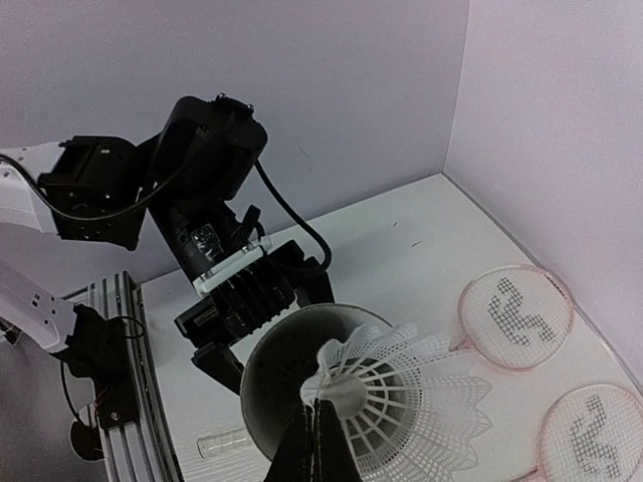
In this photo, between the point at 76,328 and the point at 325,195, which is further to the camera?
the point at 325,195

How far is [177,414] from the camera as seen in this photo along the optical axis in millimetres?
446

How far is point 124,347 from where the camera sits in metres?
0.502

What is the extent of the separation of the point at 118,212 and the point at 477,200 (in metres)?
0.717

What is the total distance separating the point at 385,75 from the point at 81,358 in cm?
65.3

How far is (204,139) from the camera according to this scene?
0.689 feet

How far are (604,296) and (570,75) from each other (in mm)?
382

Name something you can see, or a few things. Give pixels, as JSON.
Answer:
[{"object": "white shuttlecock", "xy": [407, 402]}]

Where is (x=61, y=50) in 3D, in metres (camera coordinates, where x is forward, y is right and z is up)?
(0.310, -0.320, 0.242)

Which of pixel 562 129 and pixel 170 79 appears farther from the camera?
pixel 562 129

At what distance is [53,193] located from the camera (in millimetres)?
200

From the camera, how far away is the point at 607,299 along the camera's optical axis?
0.455 metres

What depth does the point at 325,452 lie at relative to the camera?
2.61 inches

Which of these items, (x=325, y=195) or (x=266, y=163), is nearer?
(x=266, y=163)

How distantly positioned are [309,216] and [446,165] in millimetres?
360

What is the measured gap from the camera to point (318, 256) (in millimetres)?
632

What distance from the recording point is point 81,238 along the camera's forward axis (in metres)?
0.229

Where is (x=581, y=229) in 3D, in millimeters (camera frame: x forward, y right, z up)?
(478, 465, 21)
